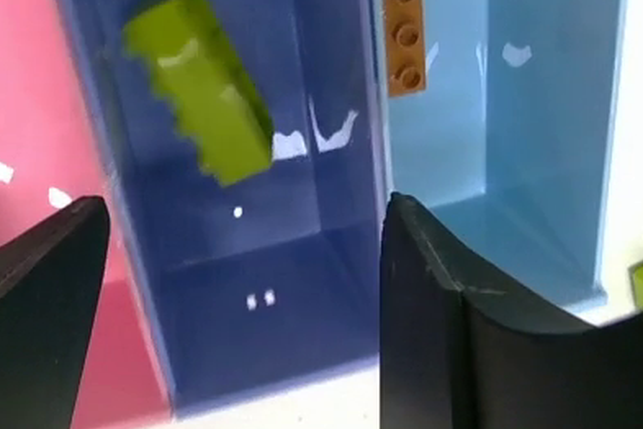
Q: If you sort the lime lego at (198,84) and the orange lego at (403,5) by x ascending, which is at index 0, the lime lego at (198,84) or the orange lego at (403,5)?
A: The lime lego
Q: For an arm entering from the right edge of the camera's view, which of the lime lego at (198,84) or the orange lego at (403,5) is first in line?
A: The orange lego
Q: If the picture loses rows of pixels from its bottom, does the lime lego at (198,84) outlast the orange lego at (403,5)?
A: No
